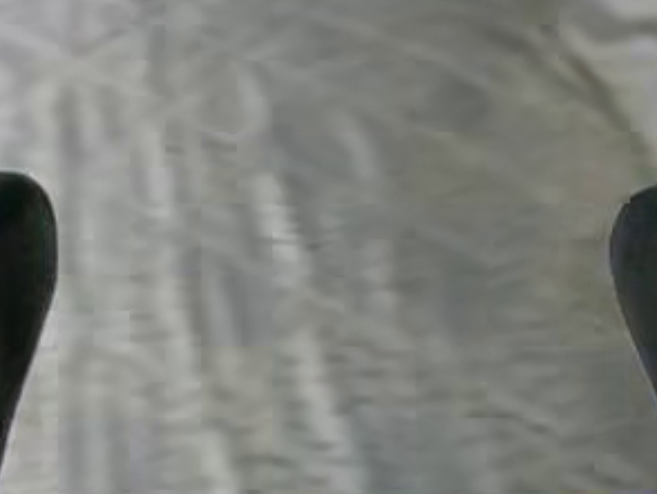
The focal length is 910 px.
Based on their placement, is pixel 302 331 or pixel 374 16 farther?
pixel 374 16

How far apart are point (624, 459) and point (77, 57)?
489 millimetres

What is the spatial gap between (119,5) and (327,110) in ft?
0.72

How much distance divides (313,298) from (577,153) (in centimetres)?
26.1

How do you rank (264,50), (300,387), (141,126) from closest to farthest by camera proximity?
1. (300,387)
2. (141,126)
3. (264,50)

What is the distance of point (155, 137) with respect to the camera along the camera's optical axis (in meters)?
0.65

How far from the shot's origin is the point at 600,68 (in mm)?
701

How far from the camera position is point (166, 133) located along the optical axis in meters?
0.65

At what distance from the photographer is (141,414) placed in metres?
0.49

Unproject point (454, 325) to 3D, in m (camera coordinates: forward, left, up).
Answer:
(0.561, -0.075, -0.046)

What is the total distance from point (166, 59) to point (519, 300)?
0.34 metres

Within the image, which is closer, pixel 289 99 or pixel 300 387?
pixel 300 387

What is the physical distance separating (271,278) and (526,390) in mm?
164

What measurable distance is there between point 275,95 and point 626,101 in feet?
0.87

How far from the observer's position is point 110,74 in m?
0.69

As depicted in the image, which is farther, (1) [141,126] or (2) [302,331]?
(1) [141,126]

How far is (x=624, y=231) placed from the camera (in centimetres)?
10.6

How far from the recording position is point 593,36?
703 millimetres

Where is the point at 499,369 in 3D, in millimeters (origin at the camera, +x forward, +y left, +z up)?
(542, -98, -70)

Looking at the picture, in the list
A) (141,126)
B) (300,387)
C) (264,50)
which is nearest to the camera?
(300,387)

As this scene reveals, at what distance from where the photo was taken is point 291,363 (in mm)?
525

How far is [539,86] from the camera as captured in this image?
75.2 cm

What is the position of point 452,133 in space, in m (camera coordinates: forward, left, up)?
(0.692, -0.093, 0.088)
